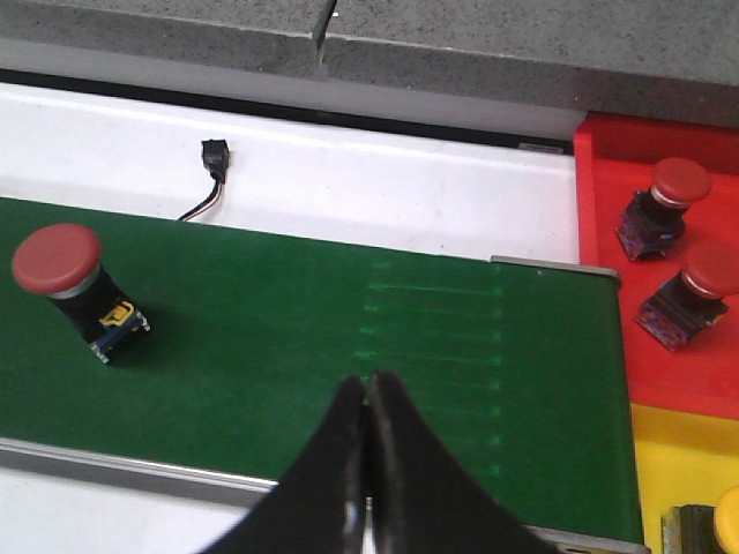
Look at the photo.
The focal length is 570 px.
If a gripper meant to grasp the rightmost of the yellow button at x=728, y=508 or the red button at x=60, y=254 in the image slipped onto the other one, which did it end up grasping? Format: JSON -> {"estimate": "the red button"}
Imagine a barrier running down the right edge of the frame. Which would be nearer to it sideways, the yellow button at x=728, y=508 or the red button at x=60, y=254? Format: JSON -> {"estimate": "the yellow button"}
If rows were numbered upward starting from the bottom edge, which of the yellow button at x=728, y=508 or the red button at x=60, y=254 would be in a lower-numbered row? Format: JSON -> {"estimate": "the yellow button"}
